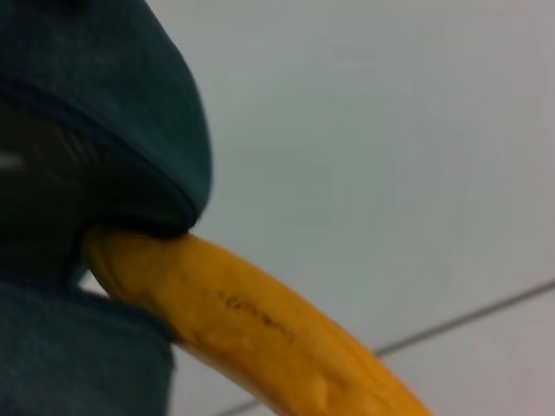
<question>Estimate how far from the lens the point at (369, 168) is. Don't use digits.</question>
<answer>Thirty-eight centimetres</answer>
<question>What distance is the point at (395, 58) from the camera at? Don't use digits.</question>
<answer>Thirty-nine centimetres</answer>
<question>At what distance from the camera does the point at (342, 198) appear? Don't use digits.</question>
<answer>Thirty-eight centimetres</answer>
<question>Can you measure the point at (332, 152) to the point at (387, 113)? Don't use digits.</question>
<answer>Four centimetres</answer>
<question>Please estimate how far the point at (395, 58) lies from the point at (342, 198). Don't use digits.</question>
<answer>Nine centimetres</answer>
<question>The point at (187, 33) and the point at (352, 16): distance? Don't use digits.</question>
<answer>Thirteen centimetres</answer>
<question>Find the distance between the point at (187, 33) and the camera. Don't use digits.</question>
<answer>Forty-seven centimetres</answer>
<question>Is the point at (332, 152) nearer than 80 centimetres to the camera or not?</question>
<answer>Yes</answer>
